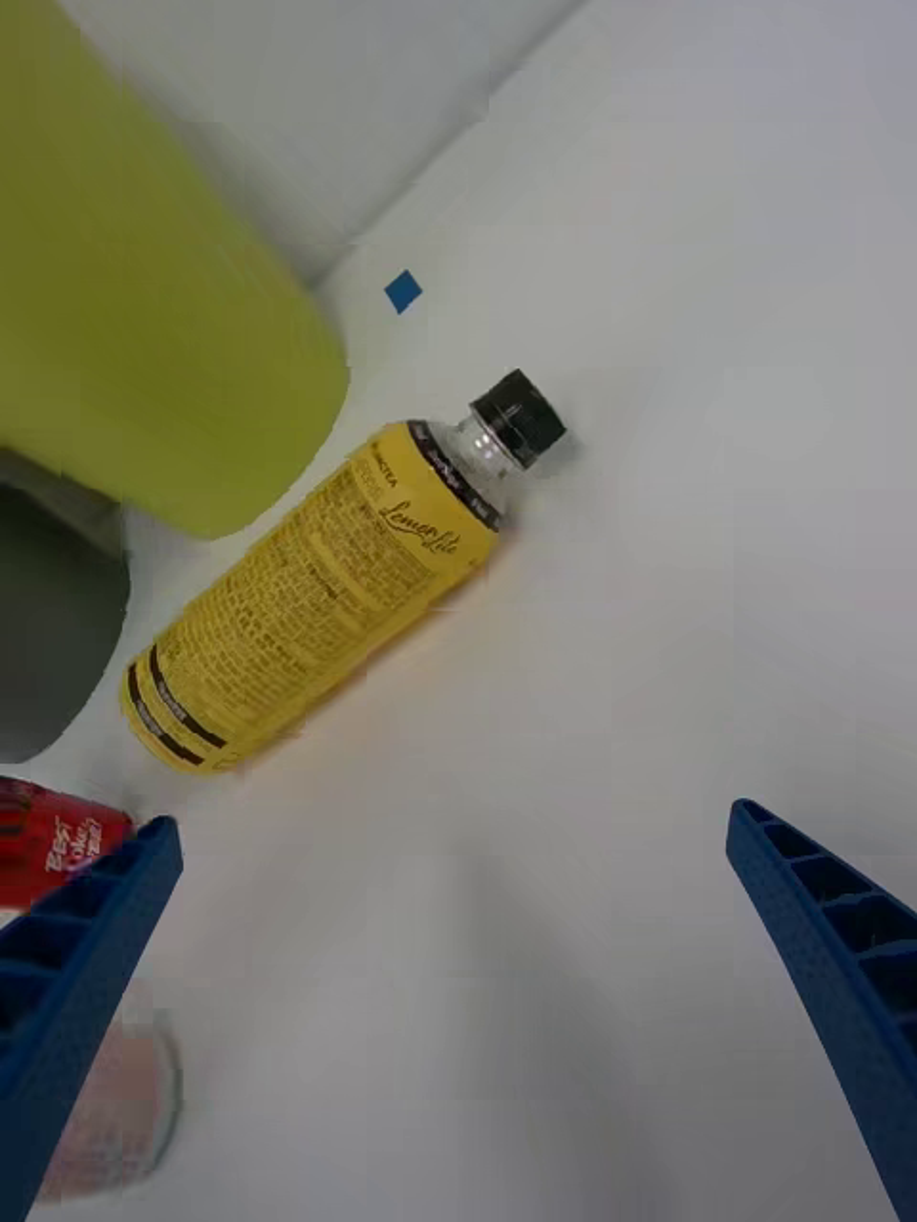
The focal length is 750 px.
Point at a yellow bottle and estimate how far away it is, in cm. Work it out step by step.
Location: (318, 598)
Opposite edges: (151, 751), (541, 396)
Size in the image = sqrt((541 - 151)^2 + (751 - 396)^2) = 527 px
True size ≈ 20.4 cm
Distance from the camera = focal length * true size / size in the image = 750 * 20.4 / 527 = 29.0 cm
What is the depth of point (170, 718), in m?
0.293
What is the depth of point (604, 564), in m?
0.266
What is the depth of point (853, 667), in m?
0.201
